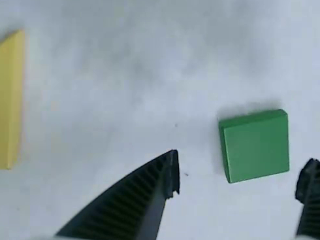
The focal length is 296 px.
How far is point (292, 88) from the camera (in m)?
0.170
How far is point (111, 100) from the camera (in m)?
0.154
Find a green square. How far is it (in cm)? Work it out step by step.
Position in the image: (255, 145)
Edge pixels: (221, 152), (288, 138)
Span in pixels = √((288 − 221)² + (152 − 138)²) = 68 px
Real span ≈ 4.0 cm
Depth = focal length × real span / span in pixels = 296 × 4.0 / 68 = 17.4 cm
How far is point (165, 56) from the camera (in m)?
0.150
